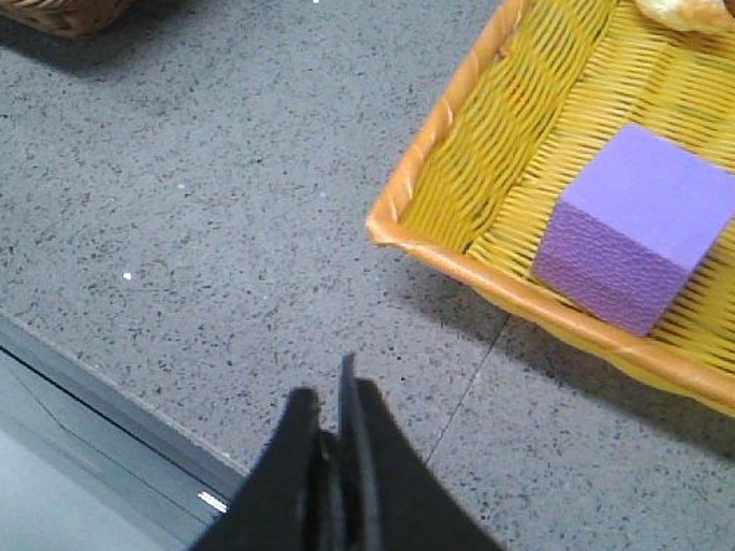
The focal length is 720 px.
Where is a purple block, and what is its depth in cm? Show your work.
Location: (647, 207)
Endpoints: (574, 181), (694, 266)
Apparent span = sqrt((694 - 574)**2 + (266 - 181)**2) = 147 px
Actual span ~ 5.8 cm
Distance = focal length * actual span / apparent span = 720 * 5.8 / 147 = 28.4 cm
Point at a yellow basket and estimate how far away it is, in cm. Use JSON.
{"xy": [566, 65], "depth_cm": 42.7}
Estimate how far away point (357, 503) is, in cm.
8.5
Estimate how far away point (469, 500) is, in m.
0.307
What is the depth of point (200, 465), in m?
0.336
